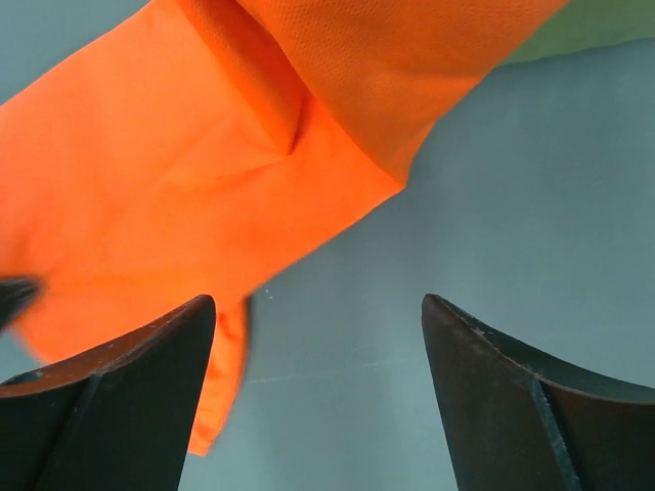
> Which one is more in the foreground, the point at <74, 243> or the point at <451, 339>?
the point at <451, 339>
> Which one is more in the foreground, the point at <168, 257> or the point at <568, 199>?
the point at <568, 199>
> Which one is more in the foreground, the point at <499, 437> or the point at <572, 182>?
the point at <499, 437>
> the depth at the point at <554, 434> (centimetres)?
6.5 centimeters
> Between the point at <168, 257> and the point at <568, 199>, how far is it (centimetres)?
24.5 centimeters
